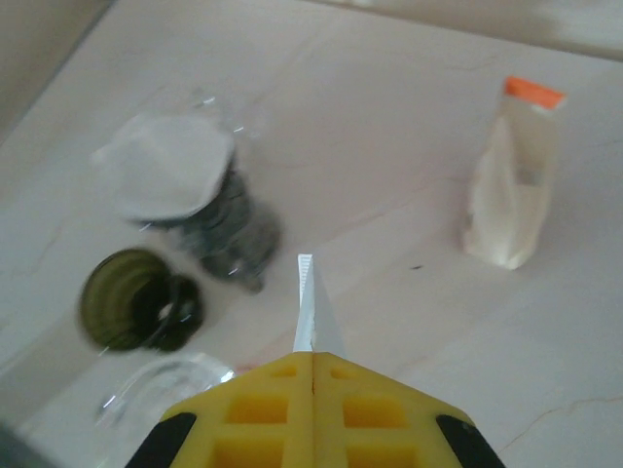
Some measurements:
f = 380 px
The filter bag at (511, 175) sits 34.8 centimetres from the camera.
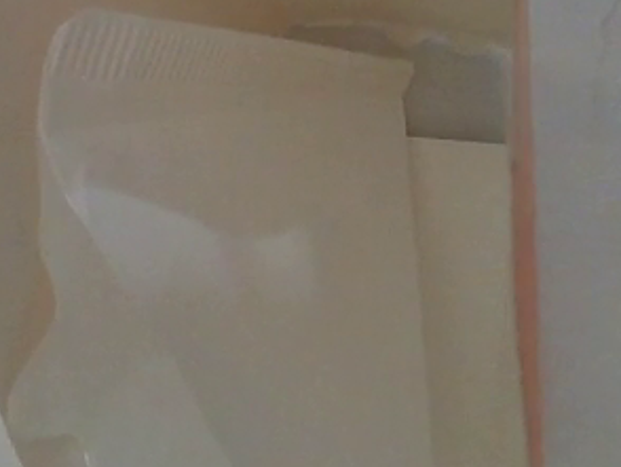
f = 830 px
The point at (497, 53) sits 19.5 centimetres from the camera.
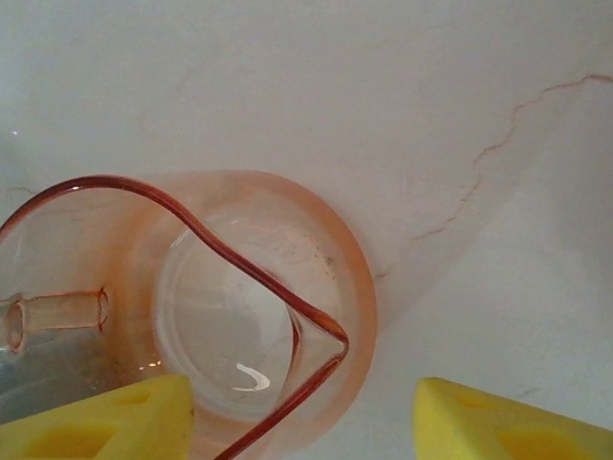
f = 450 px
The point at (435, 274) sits 16.0 centimetres from the camera.
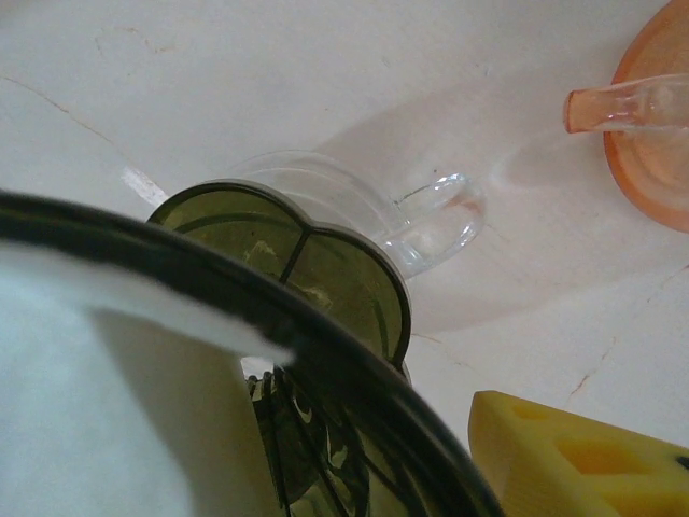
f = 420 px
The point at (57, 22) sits 18.9 centimetres from the camera.
